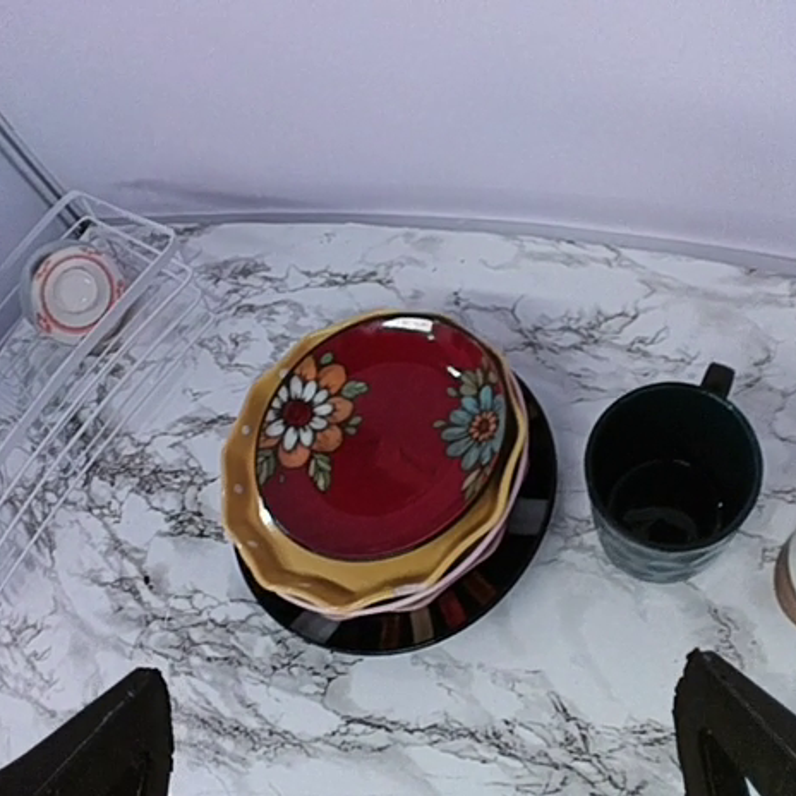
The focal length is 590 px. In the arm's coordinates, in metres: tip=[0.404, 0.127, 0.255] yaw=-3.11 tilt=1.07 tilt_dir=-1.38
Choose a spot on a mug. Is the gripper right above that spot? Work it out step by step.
Mug: at (673, 462)
Going straight down, the gripper lands at: (546, 731)
Error right in the image ~ 0.095 m
Error up in the image ~ 0.148 m
Image right, in the arm's axes = (cos(yaw), sin(yaw)) = (cos(-3.11), sin(-3.11)) = (-1.000, -0.032)
Image up, in the arm's axes = (-sin(yaw), cos(yaw)) = (0.032, -1.000)
Move = error right * image right + error up * image up = 0.095 * (-1.000, -0.032) + 0.148 * (0.032, -1.000) = (-0.090, -0.151) m
Target = tip + move = (0.404, 0.127) + (-0.090, -0.151) = (0.314, -0.024) m
Length of the move = sqrt((-0.090)**2 + (-0.151)**2) = 0.176 m
Lined up (within 0.02 m)? 0.176 >= 0.02, so no
